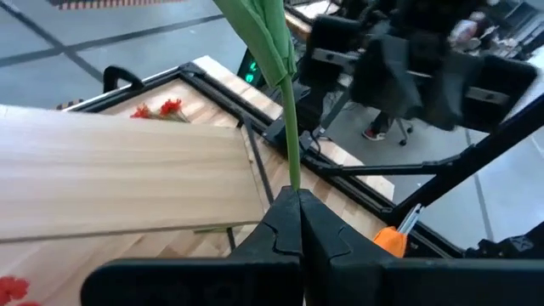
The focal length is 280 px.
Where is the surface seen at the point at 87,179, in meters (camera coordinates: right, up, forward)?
(-0.238, -0.031, 0.349)

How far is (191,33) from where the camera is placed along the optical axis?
111.07 inches

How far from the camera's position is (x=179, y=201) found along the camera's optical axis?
0.383m

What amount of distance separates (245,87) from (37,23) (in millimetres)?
2148

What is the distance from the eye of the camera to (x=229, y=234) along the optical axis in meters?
0.544

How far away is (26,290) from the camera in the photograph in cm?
36.1

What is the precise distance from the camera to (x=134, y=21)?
2.559 m

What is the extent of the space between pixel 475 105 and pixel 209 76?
73.5 cm

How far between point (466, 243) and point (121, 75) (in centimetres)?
268.0

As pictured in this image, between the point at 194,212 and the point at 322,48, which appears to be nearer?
the point at 322,48

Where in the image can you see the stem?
(289, 127)

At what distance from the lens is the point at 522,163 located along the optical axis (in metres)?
4.016

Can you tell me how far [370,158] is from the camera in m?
2.407

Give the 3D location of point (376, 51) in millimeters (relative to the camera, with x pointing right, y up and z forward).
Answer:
(83, 84, 222)

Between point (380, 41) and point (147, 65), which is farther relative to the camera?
point (147, 65)

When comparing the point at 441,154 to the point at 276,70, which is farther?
the point at 441,154

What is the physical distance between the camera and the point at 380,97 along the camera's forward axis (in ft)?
0.706

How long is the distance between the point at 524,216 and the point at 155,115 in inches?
151.24
